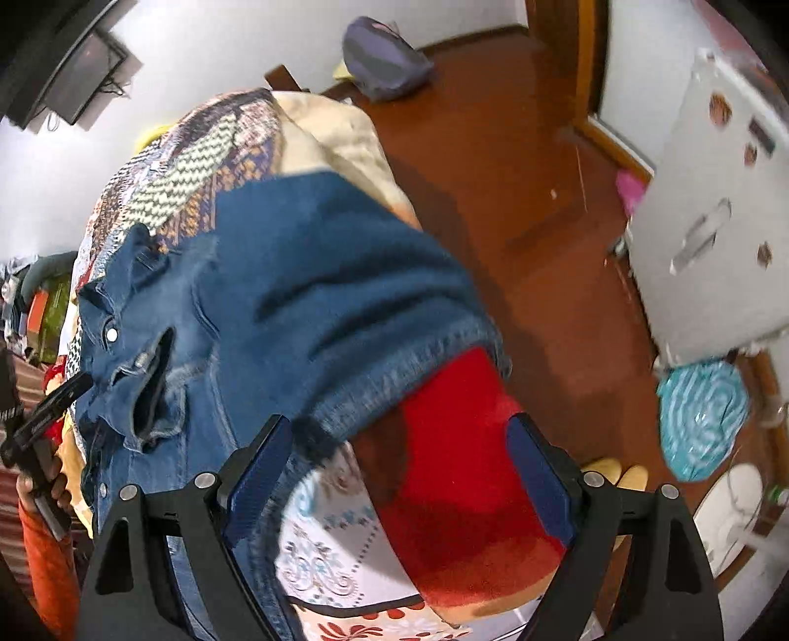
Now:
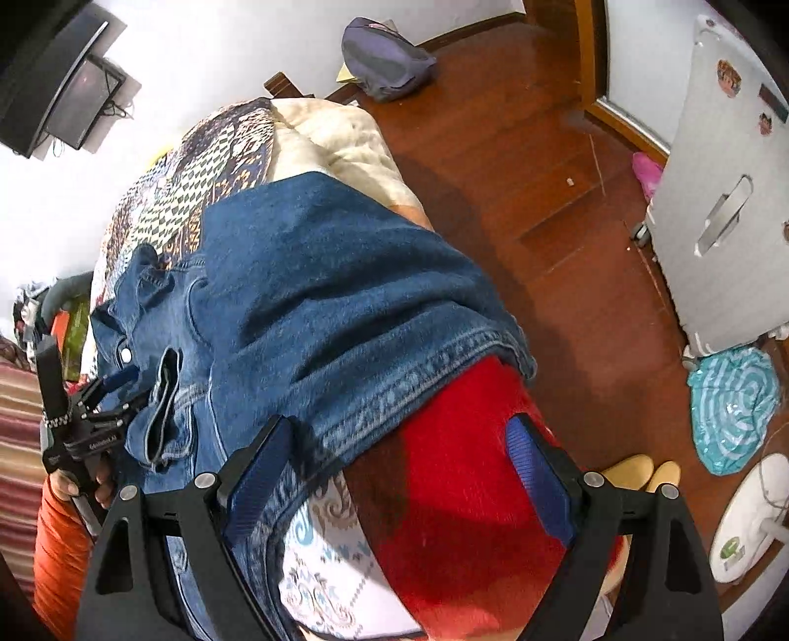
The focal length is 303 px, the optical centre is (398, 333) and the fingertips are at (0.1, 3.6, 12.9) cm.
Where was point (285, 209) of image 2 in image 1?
[301, 203]
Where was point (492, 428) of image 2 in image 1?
[482, 408]
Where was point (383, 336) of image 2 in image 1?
[388, 322]
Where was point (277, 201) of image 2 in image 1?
[293, 194]
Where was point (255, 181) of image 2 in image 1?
[261, 172]
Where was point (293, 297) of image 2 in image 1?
[308, 283]
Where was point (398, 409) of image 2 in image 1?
[401, 388]
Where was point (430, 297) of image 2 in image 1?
[427, 290]
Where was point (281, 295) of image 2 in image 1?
[298, 280]
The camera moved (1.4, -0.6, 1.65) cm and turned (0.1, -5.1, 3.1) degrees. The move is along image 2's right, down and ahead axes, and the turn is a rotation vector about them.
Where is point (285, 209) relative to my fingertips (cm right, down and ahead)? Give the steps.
Same point in image 1: (301, 203)
Lens distortion: large, but it mostly cancels out here
Corrected for the turn = (301, 203) rotated by (-0.1, 5.1, -3.1) degrees = (323, 211)
Parallax in x = 323 − 285 = 38 px
Pixels from centre = 323 − 398 = -75 px
Depth = (focal length × move right − pixels from centre × move ahead) ÷ parallax = (303 × 1.4 − (-75) × 1.65) ÷ 38 = (424.2 − (-123.75)) ÷ 38 = 547.95 ÷ 38 = 14.4 cm
Right of the camera ≈ -6.0 cm
Down from the camera ≈ -6.6 cm
Offset = (right, down, depth) − fingertips = (-6.0, -6.6, 14.4) − (0.1, 3.6, 12.9) = (-6.1, -10.2, 1.5) cm
Between the fingers? no
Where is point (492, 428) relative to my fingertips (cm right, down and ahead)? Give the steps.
Same point in image 1: (482, 408)
Lens distortion: too large to triangulate
Estimated depth ≈ 11.2 cm
Right of the camera ≈ 3.7 cm
Down from the camera ≈ 3.7 cm
Offset = (right, down, depth) − fingertips = (3.7, 3.7, 11.2) − (0.1, 3.6, 12.9) = (3.6, 0.1, -1.7) cm
Between the fingers? maybe
